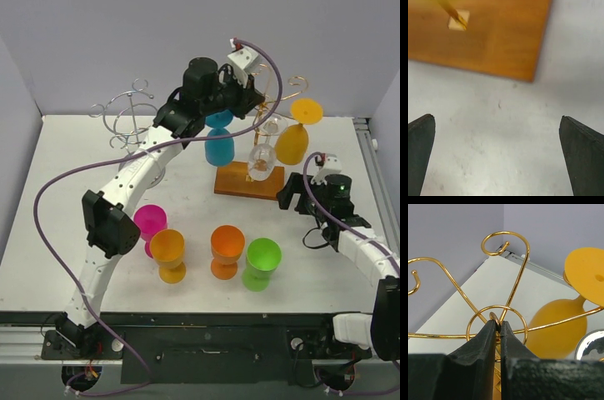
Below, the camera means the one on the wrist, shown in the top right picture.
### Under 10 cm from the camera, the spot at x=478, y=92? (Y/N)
N

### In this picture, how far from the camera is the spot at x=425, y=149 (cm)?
13.2

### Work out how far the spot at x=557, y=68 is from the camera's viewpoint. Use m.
0.253

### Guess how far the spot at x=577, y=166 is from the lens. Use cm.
11.9

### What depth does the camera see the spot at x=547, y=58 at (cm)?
25.8

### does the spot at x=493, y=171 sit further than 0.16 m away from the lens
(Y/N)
Y

